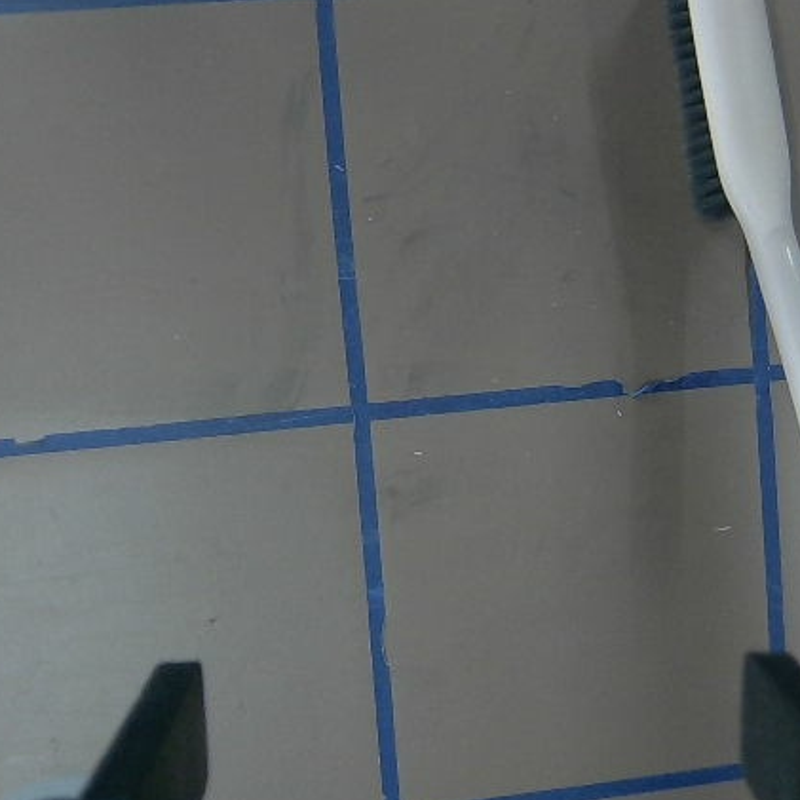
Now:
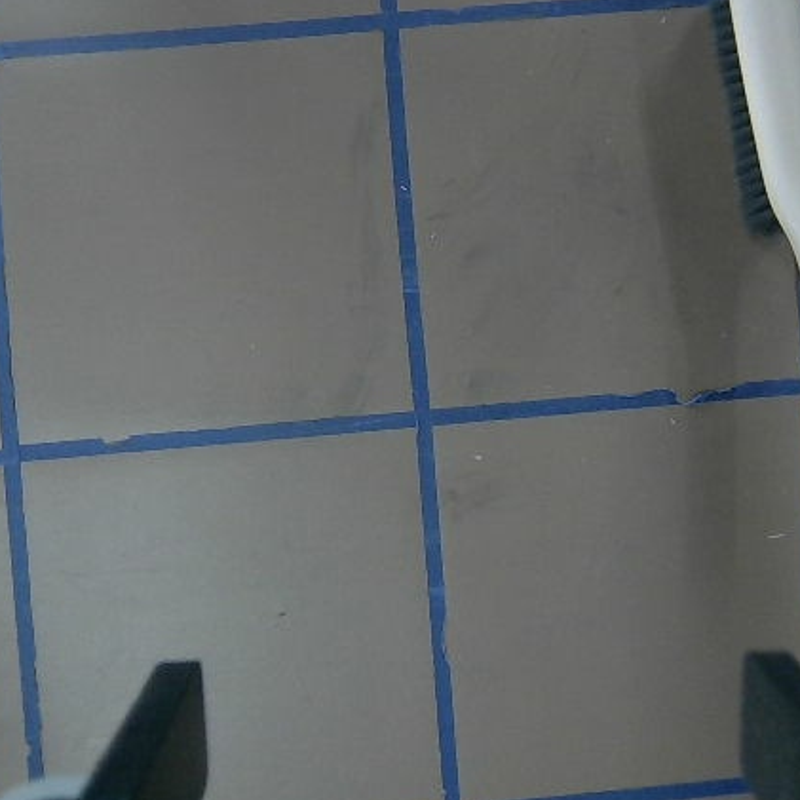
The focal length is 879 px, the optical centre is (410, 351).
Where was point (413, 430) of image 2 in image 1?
[350, 425]
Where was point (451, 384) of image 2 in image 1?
[390, 377]
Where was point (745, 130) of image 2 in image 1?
[698, 108]
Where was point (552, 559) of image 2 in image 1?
[495, 557]
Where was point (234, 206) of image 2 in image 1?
[154, 186]
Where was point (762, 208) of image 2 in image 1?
[715, 191]
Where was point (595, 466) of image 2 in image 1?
[540, 460]
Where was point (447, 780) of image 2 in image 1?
[387, 784]
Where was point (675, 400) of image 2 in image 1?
[622, 391]
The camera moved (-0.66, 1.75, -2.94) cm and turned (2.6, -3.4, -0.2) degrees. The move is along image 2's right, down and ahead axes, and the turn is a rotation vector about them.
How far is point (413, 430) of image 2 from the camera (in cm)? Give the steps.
Match in image 1: (350, 425)
Lens distortion: small
With the camera's turn undone = (350, 425) rotated by (-2.6, 3.4, 0.2) degrees = (402, 465)
Shift in y = 465 - 430 = 35 px
Pixels from centre = 465 - 351 = 114 px
Depth = (focal length * move down - pixels from centre * move ahead) / shift = (879 * 1.75 - 114 * (-2.94)) / 35 = (1538.25 - (-335.16)) / 35 = 1873.41 / 35 = 53.5 cm
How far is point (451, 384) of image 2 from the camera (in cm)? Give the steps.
Match in image 1: (390, 377)
Lens distortion: small
With the camera's turn undone = (390, 377) rotated by (-2.6, 3.4, 0.2) degrees = (442, 417)
Shift in y = 417 - 384 = 33 px
Pixels from centre = 417 - 351 = 66 px
Depth = (focal length * move down - pixels from centre * move ahead) / shift = (879 * 1.75 - 66 * (-2.94)) / 33 = (1538.25 - (-194.04)) / 33 = 1732.29 / 33 = 52.5 cm
